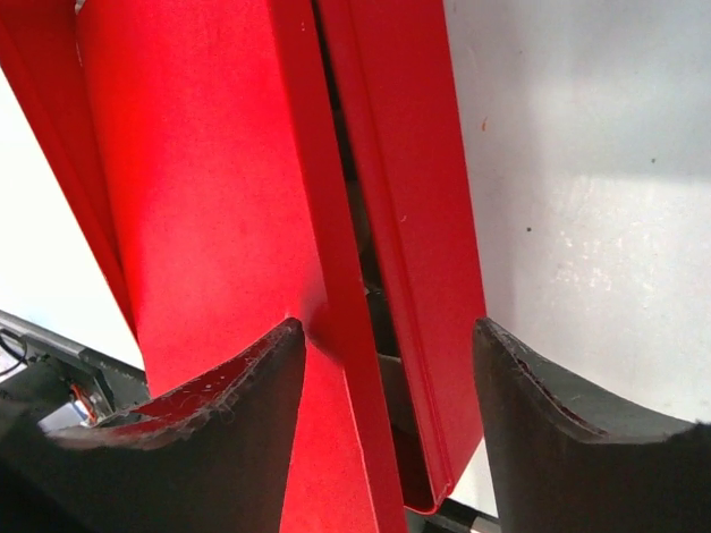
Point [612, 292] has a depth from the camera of 0.180 m.
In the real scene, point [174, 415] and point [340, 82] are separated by 0.090 m, point to point.
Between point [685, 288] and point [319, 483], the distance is 0.145 m.
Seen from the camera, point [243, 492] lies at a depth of 0.091 m.
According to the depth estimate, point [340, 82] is 0.128 m from the camera.
